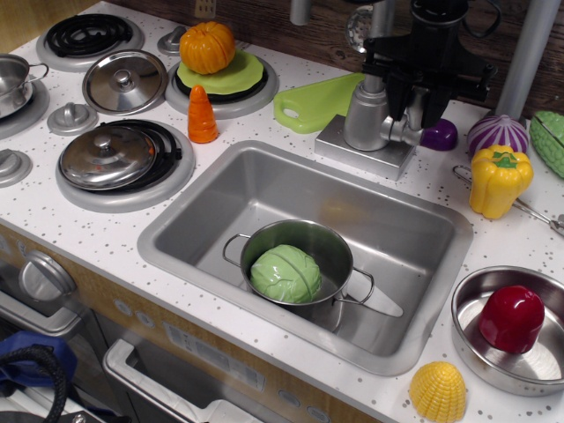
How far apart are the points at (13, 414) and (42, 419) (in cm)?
1.5
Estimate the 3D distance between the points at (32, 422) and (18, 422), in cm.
0.6
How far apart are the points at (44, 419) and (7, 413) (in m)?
0.019
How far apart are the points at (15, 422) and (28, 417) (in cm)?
0.6
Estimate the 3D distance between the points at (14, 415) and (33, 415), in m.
0.009
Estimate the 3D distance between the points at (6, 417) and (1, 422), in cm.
0.3
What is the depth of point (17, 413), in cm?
26.0
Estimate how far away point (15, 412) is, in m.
0.260
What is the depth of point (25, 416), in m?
0.259
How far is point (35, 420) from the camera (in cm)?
25.8
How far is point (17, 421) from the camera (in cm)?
25.7
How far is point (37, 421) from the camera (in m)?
0.258
